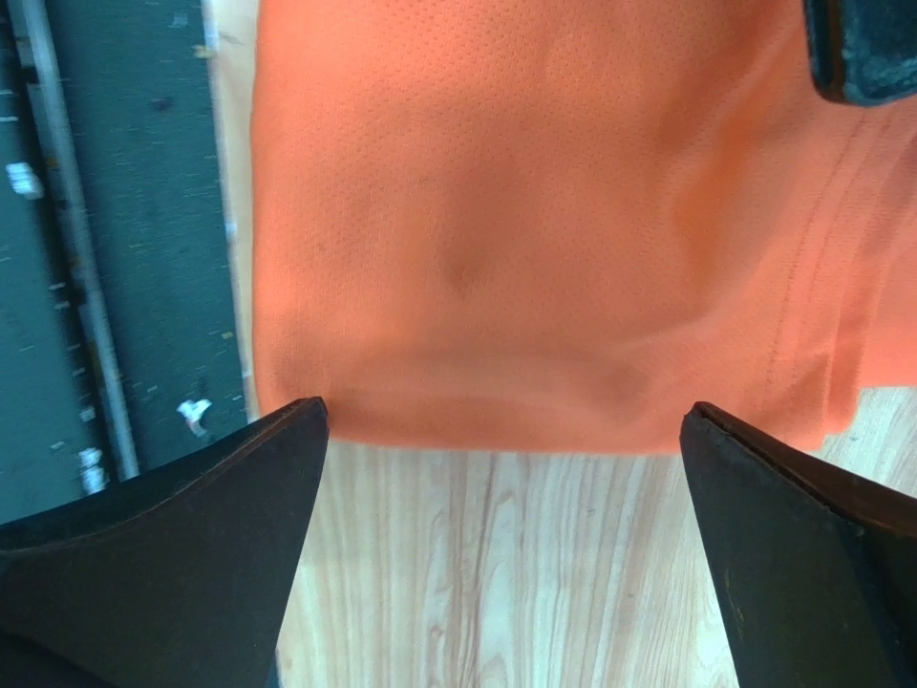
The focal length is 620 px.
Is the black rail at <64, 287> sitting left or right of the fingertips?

Left, judging by the image.

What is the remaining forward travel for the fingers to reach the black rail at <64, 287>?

2 centimeters more.

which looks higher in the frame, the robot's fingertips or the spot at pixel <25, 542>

In the frame, the robot's fingertips appear higher than the spot at pixel <25, 542>.

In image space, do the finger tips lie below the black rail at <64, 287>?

Yes.

